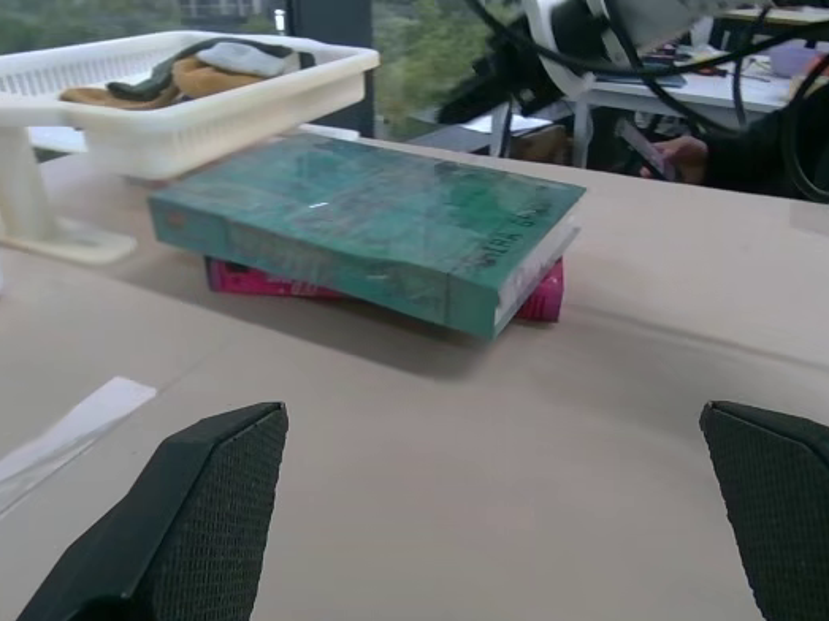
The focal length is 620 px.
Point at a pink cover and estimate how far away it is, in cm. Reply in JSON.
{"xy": [229, 278], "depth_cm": 39.3}
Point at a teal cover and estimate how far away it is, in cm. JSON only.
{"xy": [428, 238], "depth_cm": 34.7}
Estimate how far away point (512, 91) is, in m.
0.393
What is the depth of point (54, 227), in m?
0.447
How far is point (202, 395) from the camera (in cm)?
30.7
